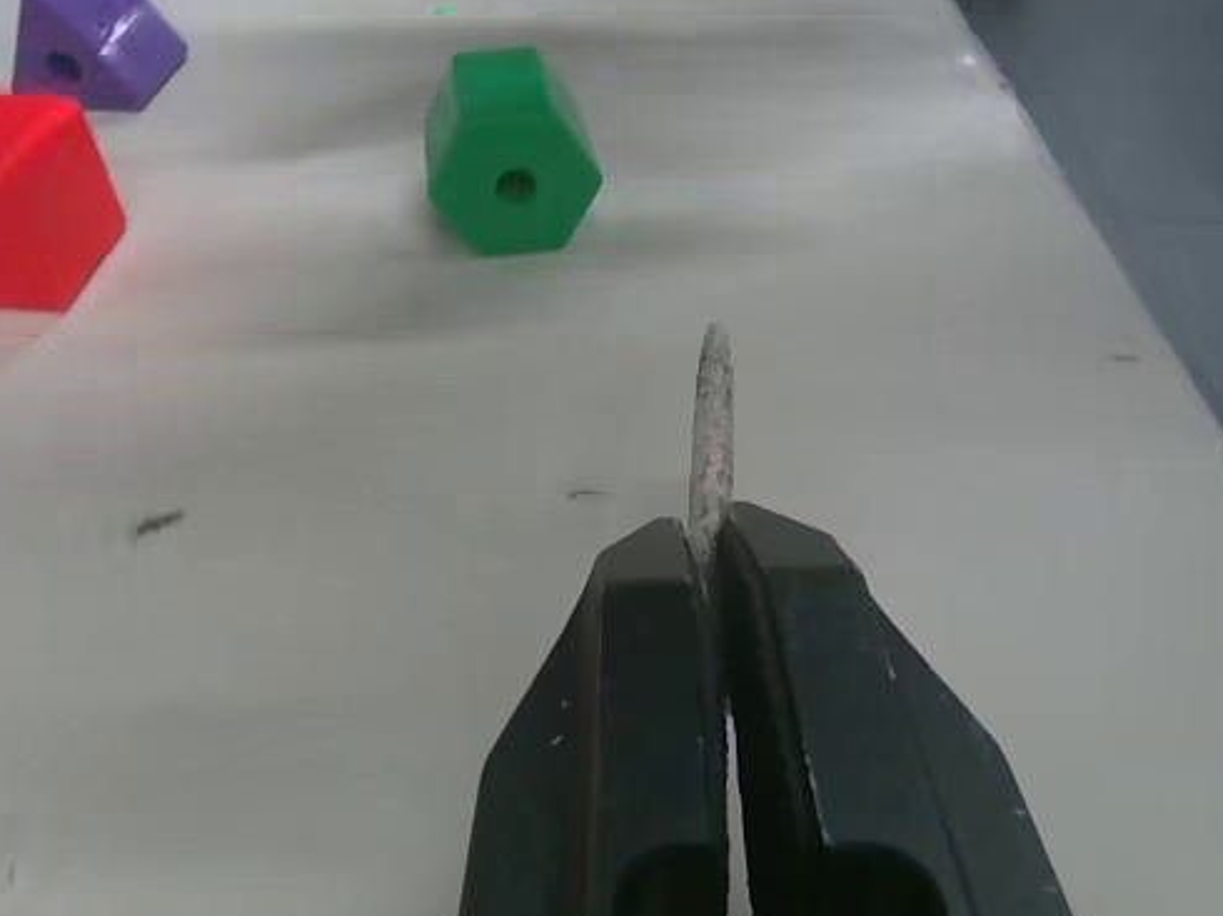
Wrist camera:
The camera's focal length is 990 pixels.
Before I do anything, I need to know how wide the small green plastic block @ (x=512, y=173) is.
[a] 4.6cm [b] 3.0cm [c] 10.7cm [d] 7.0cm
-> b
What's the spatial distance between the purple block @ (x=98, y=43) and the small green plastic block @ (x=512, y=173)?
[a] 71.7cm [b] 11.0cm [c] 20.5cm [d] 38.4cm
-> b
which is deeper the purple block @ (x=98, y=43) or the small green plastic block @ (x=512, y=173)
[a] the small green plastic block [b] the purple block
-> b
